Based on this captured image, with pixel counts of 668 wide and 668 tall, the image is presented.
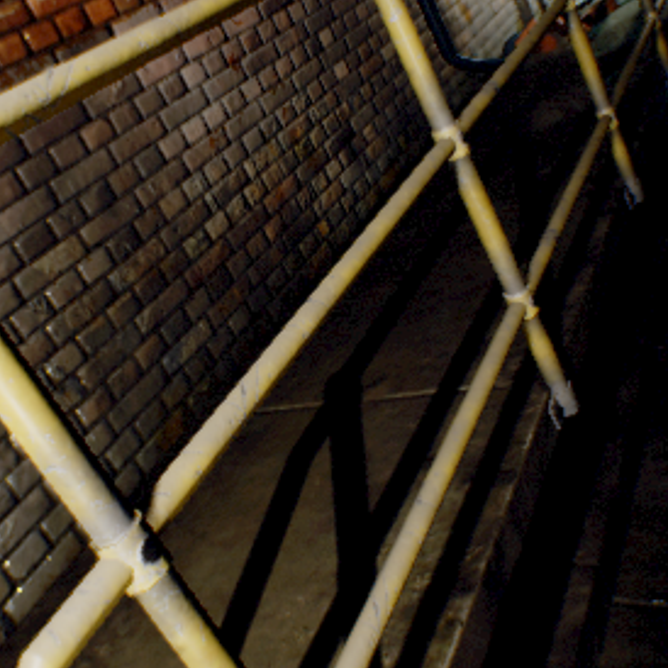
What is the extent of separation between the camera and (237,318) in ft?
10.5

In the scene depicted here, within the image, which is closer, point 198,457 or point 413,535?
point 198,457

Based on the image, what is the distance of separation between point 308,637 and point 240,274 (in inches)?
70.8

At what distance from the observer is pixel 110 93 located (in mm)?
2798

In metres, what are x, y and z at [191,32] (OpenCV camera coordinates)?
(-0.22, -0.46, 1.15)

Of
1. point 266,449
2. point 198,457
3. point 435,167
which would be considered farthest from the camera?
point 266,449

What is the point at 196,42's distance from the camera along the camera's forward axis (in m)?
3.20

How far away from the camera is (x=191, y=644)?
3.21ft

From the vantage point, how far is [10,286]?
7.86ft

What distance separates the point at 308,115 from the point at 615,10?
2940 millimetres

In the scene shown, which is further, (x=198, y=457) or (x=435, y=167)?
(x=435, y=167)

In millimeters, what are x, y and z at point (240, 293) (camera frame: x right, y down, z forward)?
(-396, -175, 3234)

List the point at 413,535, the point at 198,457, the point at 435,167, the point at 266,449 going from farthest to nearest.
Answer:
the point at 266,449 > the point at 435,167 > the point at 413,535 > the point at 198,457

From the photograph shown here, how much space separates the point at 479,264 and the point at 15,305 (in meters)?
1.64

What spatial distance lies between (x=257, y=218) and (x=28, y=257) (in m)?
1.16

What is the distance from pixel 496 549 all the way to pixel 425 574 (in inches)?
6.4

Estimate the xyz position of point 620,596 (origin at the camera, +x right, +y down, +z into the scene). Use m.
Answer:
(0.89, 0.81, 2.53)

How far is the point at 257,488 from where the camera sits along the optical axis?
234cm

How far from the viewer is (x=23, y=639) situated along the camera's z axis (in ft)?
7.32

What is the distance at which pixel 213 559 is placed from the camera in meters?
2.14

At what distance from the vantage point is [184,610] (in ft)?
3.18

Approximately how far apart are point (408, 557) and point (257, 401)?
46 centimetres
